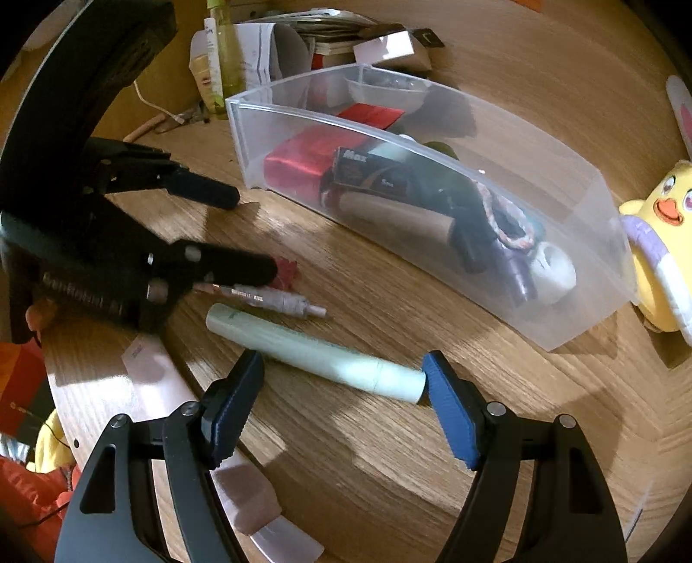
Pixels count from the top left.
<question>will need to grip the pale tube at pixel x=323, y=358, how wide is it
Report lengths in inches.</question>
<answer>0.6</answer>
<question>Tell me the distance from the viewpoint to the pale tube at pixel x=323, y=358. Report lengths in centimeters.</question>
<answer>11.3</answer>
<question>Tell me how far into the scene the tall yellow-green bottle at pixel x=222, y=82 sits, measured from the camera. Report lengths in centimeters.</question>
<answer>24.2</answer>
